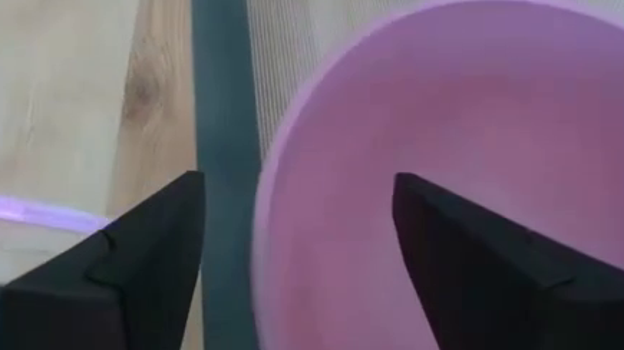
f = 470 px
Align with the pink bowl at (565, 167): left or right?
Right
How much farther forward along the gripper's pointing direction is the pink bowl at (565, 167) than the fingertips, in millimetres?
44 millimetres
